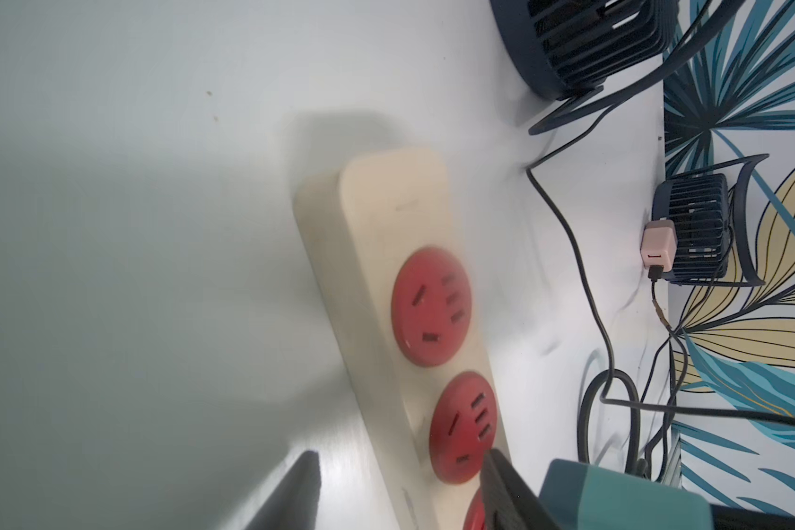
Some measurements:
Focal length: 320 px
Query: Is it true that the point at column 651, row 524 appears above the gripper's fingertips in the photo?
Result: No.
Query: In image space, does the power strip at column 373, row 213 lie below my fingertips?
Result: No.
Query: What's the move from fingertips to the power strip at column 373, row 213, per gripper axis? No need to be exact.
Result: Left: 1 cm, up: 6 cm, forward: 2 cm.
